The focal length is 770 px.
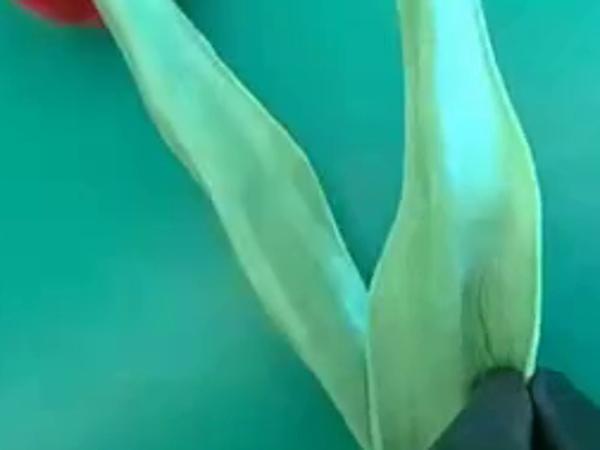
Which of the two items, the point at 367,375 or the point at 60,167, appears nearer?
the point at 367,375

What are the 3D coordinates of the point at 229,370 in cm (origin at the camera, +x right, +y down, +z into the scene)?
(-1.1, 2.5, 13.3)

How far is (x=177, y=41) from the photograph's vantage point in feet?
0.402

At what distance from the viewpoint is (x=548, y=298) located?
0.417ft

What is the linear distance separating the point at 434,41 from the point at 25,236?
76 millimetres

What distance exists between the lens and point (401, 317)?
11.6 centimetres

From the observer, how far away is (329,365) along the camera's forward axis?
4.79 inches

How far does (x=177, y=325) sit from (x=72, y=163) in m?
0.033

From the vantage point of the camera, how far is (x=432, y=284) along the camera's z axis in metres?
0.114

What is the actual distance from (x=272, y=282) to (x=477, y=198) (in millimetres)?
34

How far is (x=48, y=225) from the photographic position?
0.457ft

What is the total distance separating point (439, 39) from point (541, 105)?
0.023 m

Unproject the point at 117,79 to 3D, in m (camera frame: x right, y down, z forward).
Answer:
(-0.030, -0.025, 0.141)

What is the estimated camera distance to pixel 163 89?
0.402 ft

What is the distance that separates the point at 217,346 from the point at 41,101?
5.2cm

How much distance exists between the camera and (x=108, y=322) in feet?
0.447

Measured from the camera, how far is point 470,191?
115 mm

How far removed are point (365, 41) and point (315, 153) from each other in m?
0.022

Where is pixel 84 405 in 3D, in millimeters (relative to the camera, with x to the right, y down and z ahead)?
(-36, 31, 135)
